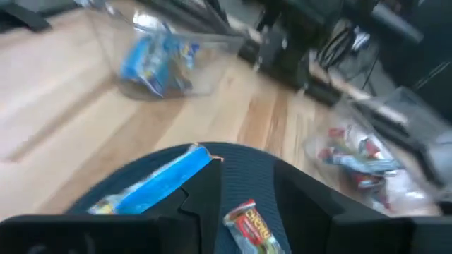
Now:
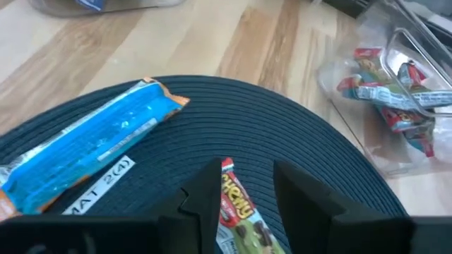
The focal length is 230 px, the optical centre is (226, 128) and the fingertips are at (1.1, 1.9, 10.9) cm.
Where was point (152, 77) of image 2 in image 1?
[198, 143]
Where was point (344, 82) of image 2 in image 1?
[322, 151]
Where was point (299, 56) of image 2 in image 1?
[291, 132]
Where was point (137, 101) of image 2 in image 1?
[193, 158]
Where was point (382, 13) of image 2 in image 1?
[344, 109]
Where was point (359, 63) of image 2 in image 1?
[333, 139]
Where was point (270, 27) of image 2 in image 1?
[269, 110]
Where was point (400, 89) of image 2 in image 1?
[360, 158]
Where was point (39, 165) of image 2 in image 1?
[140, 195]
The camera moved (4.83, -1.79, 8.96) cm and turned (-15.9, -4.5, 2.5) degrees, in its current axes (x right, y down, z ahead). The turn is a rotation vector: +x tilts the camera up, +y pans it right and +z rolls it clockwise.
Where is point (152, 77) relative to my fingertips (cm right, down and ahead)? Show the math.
Same point in image 1: (198, 143)
Lens distortion: small
Corrected for the turn = (198, 143) rotated by (15.9, 4.5, -2.5) degrees = (215, 79)
Disparity in x = 215 - 152 = 63 px
Pixels from centre = 215 - 226 = -11 px
Depth = (focal length * move right - pixels from centre * move ahead) / disparity = (230 * 4.83 - (-11) * 8.96) / 63 = (1110.9 - (-98.56)) / 63 = 1209.46 / 63 = 19.2 cm
Right of the camera = (x - centre x) * depth / focal length = (152 - 226) * 19.2 / 230 = -6.2 cm
Down from the camera = (y - centre y) * depth / focal length = (77 - 128) * 19.2 / 230 = -4.3 cm
From the fingertips = (right, down, depth) - fingertips = (-6.2, -4.3, 19.2) - (1.1, 1.9, 10.9) = (-7.3, -6.2, 8.3) cm
Between the fingers? no
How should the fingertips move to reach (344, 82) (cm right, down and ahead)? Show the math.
Same point in image 1: (322, 151)
Lens distortion: small
Corrected for the turn = (322, 151) rotated by (15.9, 4.5, -2.5) degrees = (345, 81)
Disparity in x = 345 - 344 = 1 px, too small to triangulate
Estimated depth ≈ 26.1 cm
Right of the camera = (x - centre x) * depth / focal length = (344 - 226) * 26.1 / 230 = 13.4 cm
Down from the camera = (y - centre y) * depth / focal length = (82 - 128) * 26.1 / 230 = -5.2 cm
From the fingertips = (right, down, depth) - fingertips = (13.4, -5.2, 26.1) - (1.1, 1.9, 10.9) = (12.3, -7.1, 15.2) cm
Between the fingers? no
